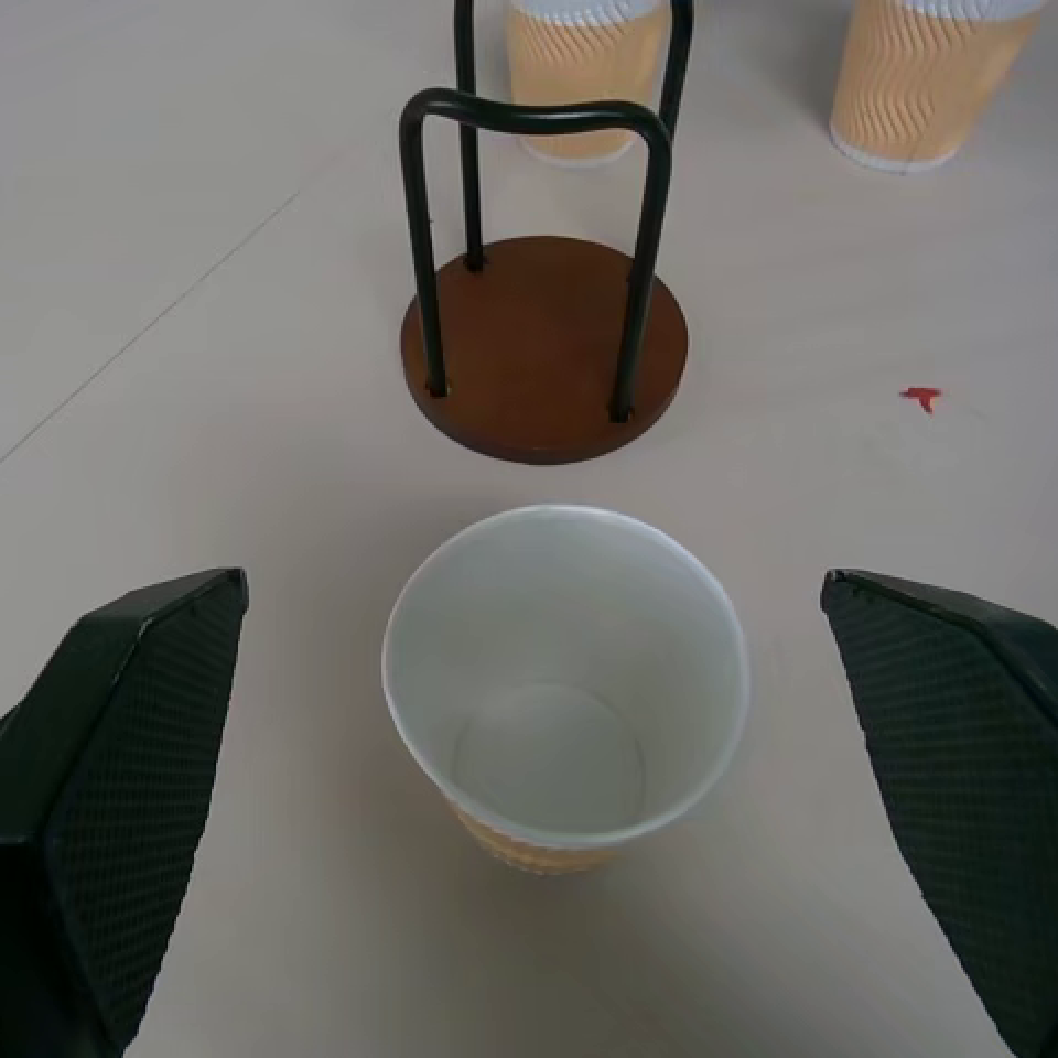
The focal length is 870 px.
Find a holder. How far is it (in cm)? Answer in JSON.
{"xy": [532, 307], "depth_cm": 32.9}
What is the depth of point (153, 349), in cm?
34.1
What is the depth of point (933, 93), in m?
0.331
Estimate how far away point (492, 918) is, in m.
0.223
